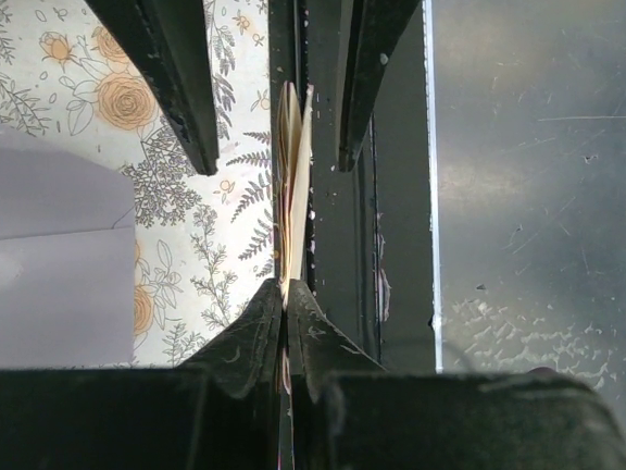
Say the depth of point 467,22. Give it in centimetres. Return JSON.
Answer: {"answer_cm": 45.2}
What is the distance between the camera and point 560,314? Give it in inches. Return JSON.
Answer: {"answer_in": 19.9}
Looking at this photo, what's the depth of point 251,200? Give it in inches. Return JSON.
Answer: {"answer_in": 14.2}
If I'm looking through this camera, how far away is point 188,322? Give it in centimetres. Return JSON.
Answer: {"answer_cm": 34.0}
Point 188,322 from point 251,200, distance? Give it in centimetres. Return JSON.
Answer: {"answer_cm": 10.3}
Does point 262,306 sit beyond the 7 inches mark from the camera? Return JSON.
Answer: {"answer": false}
